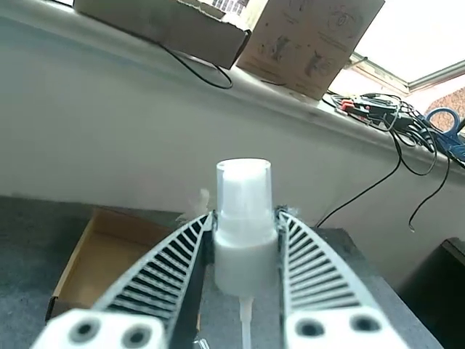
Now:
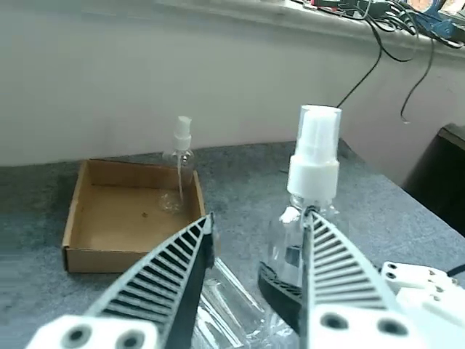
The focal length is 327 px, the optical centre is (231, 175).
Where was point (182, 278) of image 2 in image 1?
on the gripper
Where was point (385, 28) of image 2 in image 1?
[406, 142]
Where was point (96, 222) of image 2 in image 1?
[91, 274]
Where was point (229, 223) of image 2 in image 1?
[222, 304]
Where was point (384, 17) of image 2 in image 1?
[406, 130]
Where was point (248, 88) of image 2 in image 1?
hidden
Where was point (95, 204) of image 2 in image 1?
[95, 254]
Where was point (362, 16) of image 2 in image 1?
[387, 128]
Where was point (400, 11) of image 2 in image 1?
[422, 128]
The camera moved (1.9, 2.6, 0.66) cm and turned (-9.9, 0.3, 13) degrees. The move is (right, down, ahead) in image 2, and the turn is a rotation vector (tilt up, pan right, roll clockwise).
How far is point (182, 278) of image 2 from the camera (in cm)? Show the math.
In image 1: it moves with the camera, so can't triangulate
Estimated depth ≈ 9.9 cm
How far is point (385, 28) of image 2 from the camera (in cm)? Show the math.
In image 1: (406, 142)
Lens distortion: small
Corrected for the turn = (406, 142) rotated by (9.9, -0.3, -13) degrees = (393, 43)
Parallax in y = 43 - 28 = 15 px
Pixels from centre = 43 - 175 = -132 px
Depth = (focal length × move down - pixels from centre × move ahead) / parallax = (327 × 2.6 - (-132) × 0.66) / 15 = (850.2 - (-87.12)) / 15 = 937.32 / 15 = 62.5 cm
